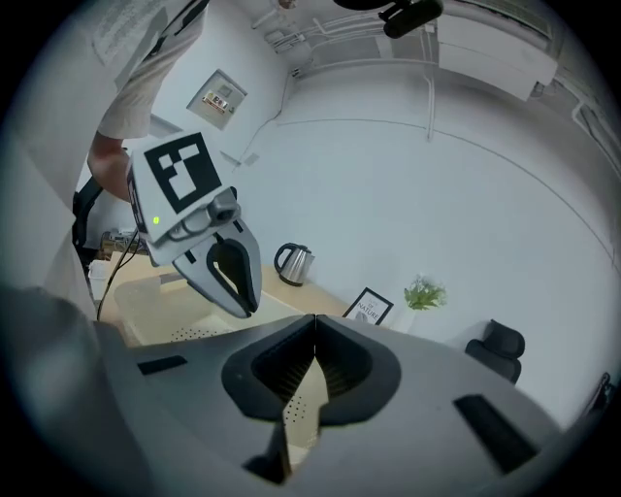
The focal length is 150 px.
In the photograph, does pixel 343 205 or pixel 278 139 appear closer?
pixel 343 205

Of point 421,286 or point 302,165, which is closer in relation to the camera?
point 421,286

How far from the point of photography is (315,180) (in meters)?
1.201

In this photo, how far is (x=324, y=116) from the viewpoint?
1244 millimetres

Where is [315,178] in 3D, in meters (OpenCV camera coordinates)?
(0.023, -0.586, 1.204)

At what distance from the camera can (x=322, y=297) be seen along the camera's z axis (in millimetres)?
886

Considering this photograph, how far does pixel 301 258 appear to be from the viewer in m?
0.860

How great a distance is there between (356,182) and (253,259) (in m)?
1.066

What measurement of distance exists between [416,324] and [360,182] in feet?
3.418

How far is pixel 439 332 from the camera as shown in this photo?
64.9cm

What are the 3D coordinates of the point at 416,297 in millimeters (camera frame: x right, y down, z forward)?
(408, 204, 491)

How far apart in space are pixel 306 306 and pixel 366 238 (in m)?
0.591

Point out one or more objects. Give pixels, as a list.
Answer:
- basket [159, 315]

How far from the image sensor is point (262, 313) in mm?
358

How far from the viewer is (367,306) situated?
2.080ft

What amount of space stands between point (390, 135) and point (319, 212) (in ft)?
2.816

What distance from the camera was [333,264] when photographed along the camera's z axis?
3.438 ft

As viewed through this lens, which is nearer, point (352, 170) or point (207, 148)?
point (207, 148)
